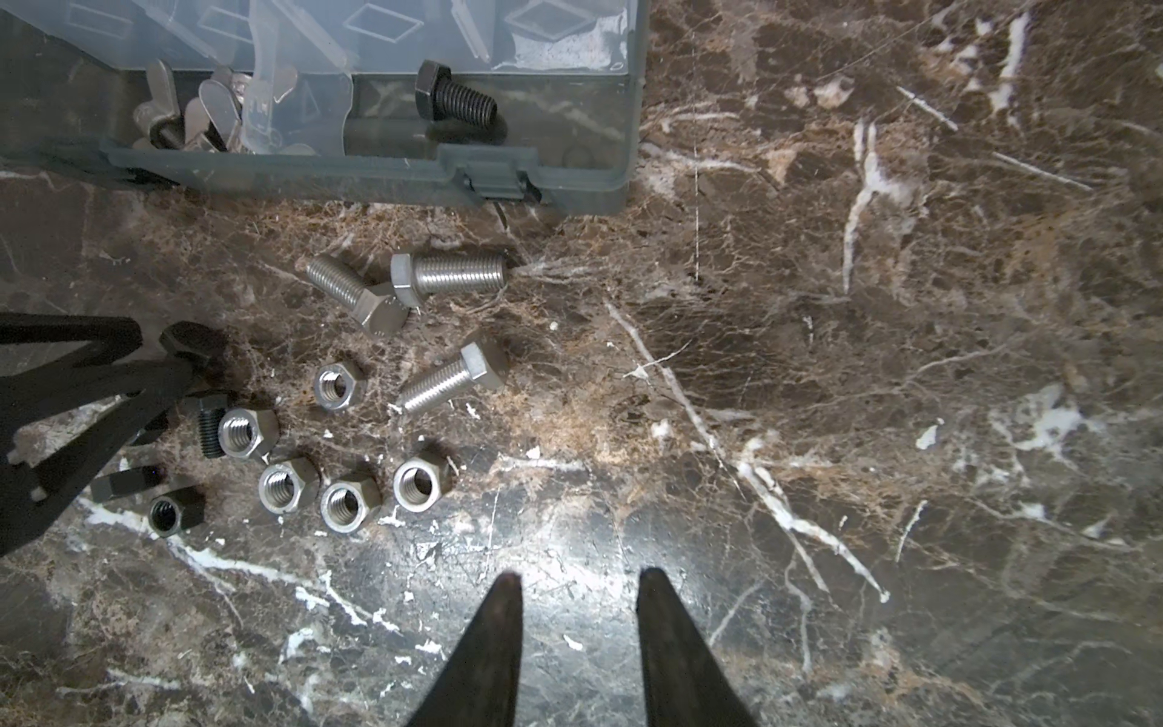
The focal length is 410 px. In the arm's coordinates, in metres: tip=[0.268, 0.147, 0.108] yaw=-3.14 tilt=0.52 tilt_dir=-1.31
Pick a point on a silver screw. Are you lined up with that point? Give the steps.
Silver screw: at (482, 367)
Spot straight below the gripper: (611, 485)
Error right in the image ≈ -0.055 m
Error up in the image ≈ 0.051 m
Image right, in the arm's axes = (cos(yaw), sin(yaw)) = (cos(-3.14), sin(-3.14)) = (-1.000, -0.002)
Image up, in the arm's axes = (-sin(yaw), cos(yaw)) = (0.002, -1.000)
Move = error right * image right + error up * image up = -0.055 * (-1.000, -0.002) + 0.051 * (0.002, -1.000) = (0.055, -0.051) m
New position = tip + move = (0.268, 0.147) + (0.055, -0.051) = (0.323, 0.096) m
Length of the move = sqrt(0.055^2 + (-0.051)^2) = 0.075 m
Lined up (within 0.02 m)? 0.075 >= 0.02, so no
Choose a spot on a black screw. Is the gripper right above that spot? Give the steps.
Black screw: at (446, 99)
Spot straight below the gripper: (611, 485)
Error right in the image ≈ -0.075 m
Error up in the image ≈ 0.165 m
Image right, in the arm's axes = (cos(yaw), sin(yaw)) = (cos(-3.14), sin(-3.14)) = (-1.000, -0.002)
Image up, in the arm's axes = (-sin(yaw), cos(yaw)) = (0.002, -1.000)
Move = error right * image right + error up * image up = -0.075 * (-1.000, -0.002) + 0.165 * (0.002, -1.000) = (0.075, -0.165) m
New position = tip + move = (0.268, 0.147) + (0.075, -0.165) = (0.343, -0.018) m
Length of the move = sqrt(0.075^2 + (-0.165)^2) = 0.181 m
Lined up (within 0.02 m)? 0.181 >= 0.02, so no
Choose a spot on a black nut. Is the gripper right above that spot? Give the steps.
Black nut: at (175, 508)
Spot straight below the gripper: (611, 485)
Error right in the image ≈ -0.225 m
Error up in the image ≈ -0.019 m
Image right, in the arm's axes = (cos(yaw), sin(yaw)) = (cos(-3.14), sin(-3.14)) = (-1.000, -0.002)
Image up, in the arm's axes = (-sin(yaw), cos(yaw)) = (0.002, -1.000)
Move = error right * image right + error up * image up = -0.225 * (-1.000, -0.002) + (-0.019) * (0.002, -1.000) = (0.225, 0.019) m
New position = tip + move = (0.268, 0.147) + (0.225, 0.019) = (0.493, 0.166) m
Length of the move = sqrt(0.225^2 + 0.019^2) = 0.226 m
Lined up (within 0.02 m)? 0.226 >= 0.02, so no
